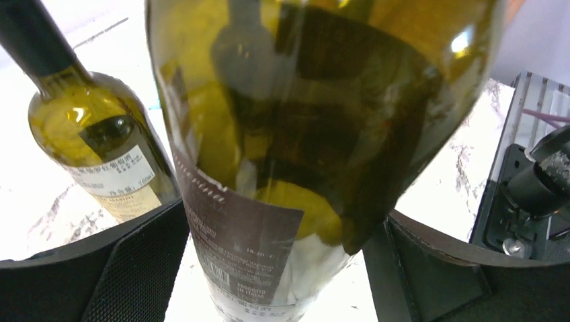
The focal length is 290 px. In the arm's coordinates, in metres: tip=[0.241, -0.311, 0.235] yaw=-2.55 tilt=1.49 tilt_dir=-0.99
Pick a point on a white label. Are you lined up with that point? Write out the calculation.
White label: pixel (113, 179)
Where the gripper would land if it went straight down: (266, 292)
Offset right in the picture ≈ -0.119 m
Offset up in the picture ≈ 0.046 m
Picture right, in the arm's axes = (cos(yaw), sin(yaw)) = (cos(-2.55), sin(-2.55)) = (-0.830, -0.558)
Picture up, in the arm's axes = (-sin(yaw), cos(yaw)) = (0.558, -0.830)
Move = offset right × picture right + offset up × picture up = -0.119 × (-0.830, -0.558) + 0.046 × (0.558, -0.830) = (0.124, 0.028) m
Target = tip + move = (0.241, -0.311) + (0.124, 0.028) = (0.365, -0.283) m
Distance to move = √(0.124² + 0.028²) = 0.127 m
Lined up (within 0.02 m)? 0.127 ≥ 0.02, so no
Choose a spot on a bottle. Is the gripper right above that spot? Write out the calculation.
Bottle: pixel (93, 133)
Where the gripper would land if it went straight down: (266, 292)
Offset right in the picture ≈ -0.119 m
Offset up in the picture ≈ 0.056 m
Picture right, in the arm's axes = (cos(yaw), sin(yaw)) = (cos(-2.55), sin(-2.55)) = (-0.830, -0.558)
Picture up, in the arm's axes = (-sin(yaw), cos(yaw)) = (0.558, -0.830)
Move = offset right × picture right + offset up × picture up = -0.119 × (-0.830, -0.558) + 0.056 × (0.558, -0.830) = (0.130, 0.020) m
Target = tip + move = (0.241, -0.311) + (0.130, 0.020) = (0.371, -0.291) m
Distance to move = √(0.130² + 0.020²) = 0.132 m
Lined up (within 0.02 m)? 0.132 ≥ 0.02, so no
